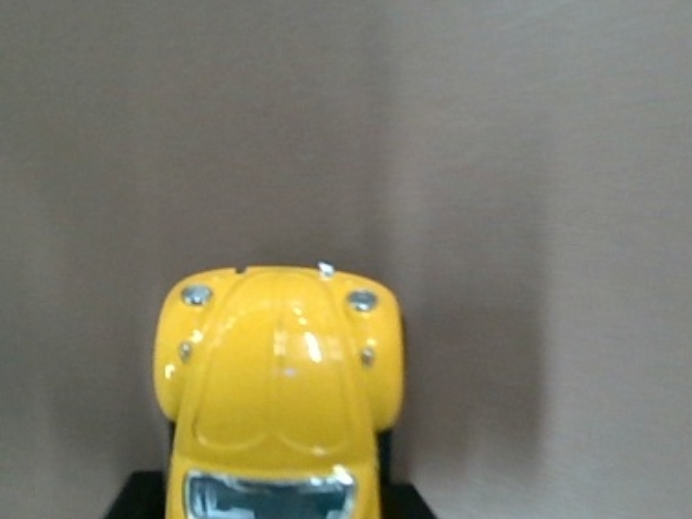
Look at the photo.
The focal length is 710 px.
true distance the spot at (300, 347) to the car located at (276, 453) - 1.9 centimeters
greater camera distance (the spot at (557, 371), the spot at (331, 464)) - the spot at (557, 371)
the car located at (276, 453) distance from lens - 12.3 centimeters
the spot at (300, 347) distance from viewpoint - 12.6 centimeters
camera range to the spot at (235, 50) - 14.2 centimeters
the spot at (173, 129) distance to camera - 14.4 centimeters
